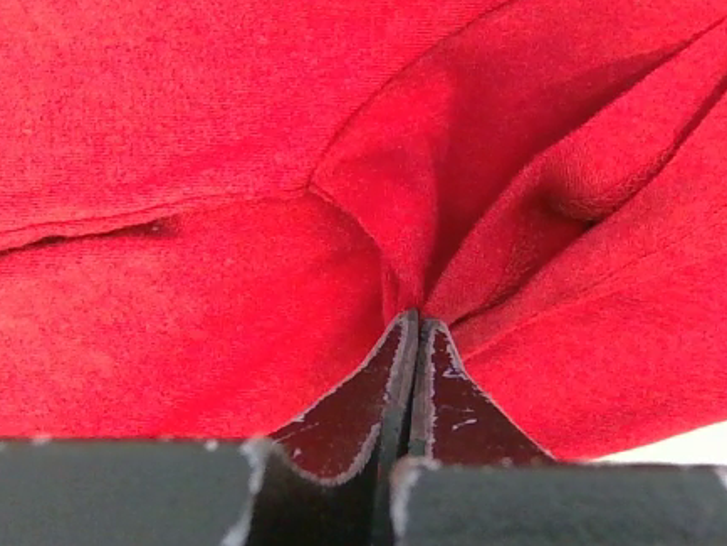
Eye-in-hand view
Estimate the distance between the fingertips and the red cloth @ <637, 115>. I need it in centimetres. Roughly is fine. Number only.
7
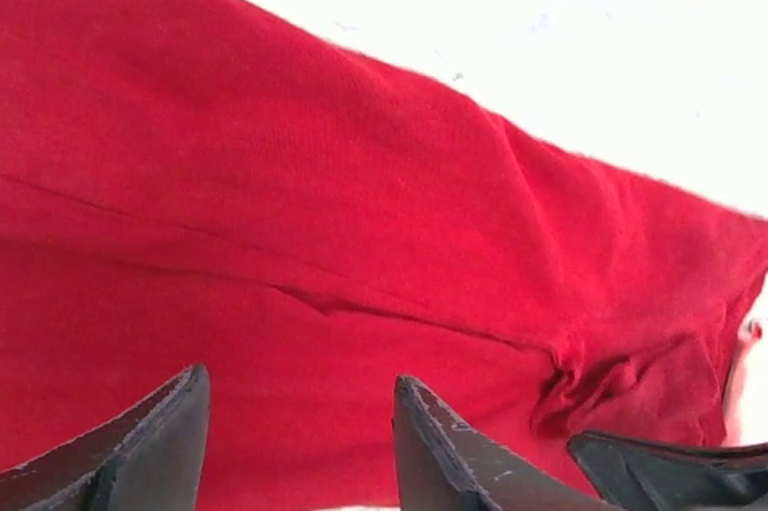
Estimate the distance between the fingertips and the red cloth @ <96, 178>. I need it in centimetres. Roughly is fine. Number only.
14
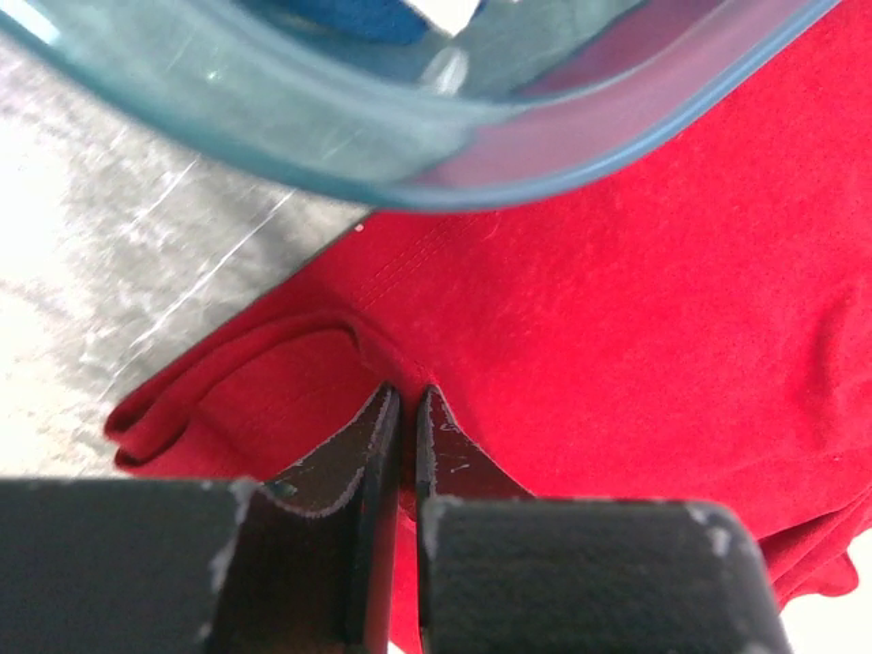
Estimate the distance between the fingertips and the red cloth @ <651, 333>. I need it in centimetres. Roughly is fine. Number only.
14
